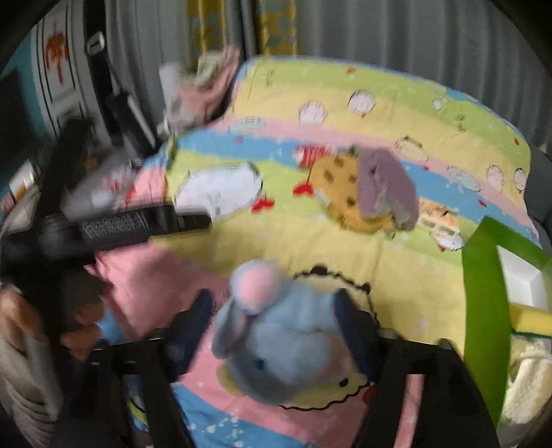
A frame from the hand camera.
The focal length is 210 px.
Looking at the spot at pixel (219, 274) and the spot at pixel (436, 134), the camera sits closer to the spot at pixel (219, 274).
The spot at pixel (139, 144) sits 1.068 m from the camera.
The distance between the lens and the spot at pixel (346, 207) is 0.232 m.
The spot at pixel (276, 208) appears at a camera distance of 0.300 m.
From the viewpoint of this photo, the spot at pixel (380, 287) is 0.205 m away.
The spot at pixel (276, 208) and the spot at pixel (346, 207) sit about 0.105 m from each other.
In the real scene, the spot at pixel (139, 144) and the spot at pixel (380, 287) are separated by 1.444 m, point to point.
In camera coordinates, the spot at pixel (235, 209) has a depth of 0.306 m.
